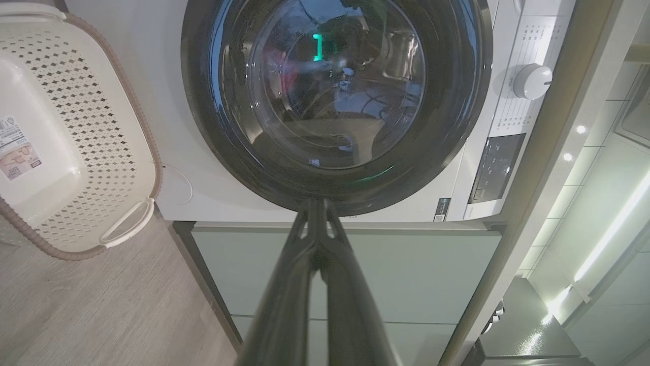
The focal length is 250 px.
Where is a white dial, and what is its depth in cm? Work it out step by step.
Position in the image: (531, 82)
Edges: (528, 99), (535, 63)
Size in pixels = √((535 - 528)² + (99 - 63)²) = 37 px
Physical size ≈ 5.6 cm
Depth = focal length · physical size / size in pixels = 250 · 5.6 / 37 = 37.8 cm
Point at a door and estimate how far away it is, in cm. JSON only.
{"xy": [228, 151], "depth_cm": 46.2}
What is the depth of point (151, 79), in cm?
44.8
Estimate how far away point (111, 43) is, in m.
0.424
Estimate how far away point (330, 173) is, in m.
0.496
